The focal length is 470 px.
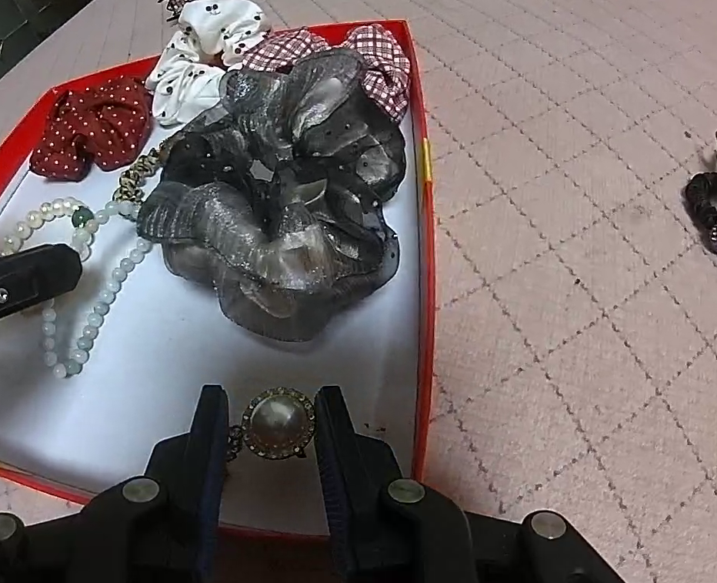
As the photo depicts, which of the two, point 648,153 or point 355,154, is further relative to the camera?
point 648,153

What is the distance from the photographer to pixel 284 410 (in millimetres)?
116

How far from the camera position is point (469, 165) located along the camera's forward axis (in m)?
0.21

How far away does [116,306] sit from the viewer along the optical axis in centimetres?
17.5

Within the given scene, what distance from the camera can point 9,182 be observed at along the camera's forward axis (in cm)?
24.7

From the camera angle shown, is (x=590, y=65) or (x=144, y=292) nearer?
(x=144, y=292)

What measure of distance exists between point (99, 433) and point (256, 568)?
0.07 meters

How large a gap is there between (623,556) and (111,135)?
0.29 meters

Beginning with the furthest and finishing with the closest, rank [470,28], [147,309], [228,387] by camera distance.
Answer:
[470,28] → [147,309] → [228,387]

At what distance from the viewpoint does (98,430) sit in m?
0.14

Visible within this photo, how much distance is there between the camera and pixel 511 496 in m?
0.12

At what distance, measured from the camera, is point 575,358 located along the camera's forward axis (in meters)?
0.15

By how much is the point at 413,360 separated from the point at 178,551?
3.89 inches

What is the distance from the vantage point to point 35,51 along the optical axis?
19.24 inches

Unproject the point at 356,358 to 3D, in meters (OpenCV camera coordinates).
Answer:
(0.000, 0.021, 0.152)

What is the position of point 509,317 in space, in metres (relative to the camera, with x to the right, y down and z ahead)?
(0.054, 0.009, 0.161)

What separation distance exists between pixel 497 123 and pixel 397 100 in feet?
0.18

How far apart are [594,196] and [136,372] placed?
0.20 m

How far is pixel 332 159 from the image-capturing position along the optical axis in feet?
0.50

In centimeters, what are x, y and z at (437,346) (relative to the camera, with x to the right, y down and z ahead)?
(2.7, 1.8, 15.8)

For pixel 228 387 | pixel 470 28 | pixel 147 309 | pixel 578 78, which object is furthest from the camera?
pixel 470 28

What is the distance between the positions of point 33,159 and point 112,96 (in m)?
0.06

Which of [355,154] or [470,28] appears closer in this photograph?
[355,154]
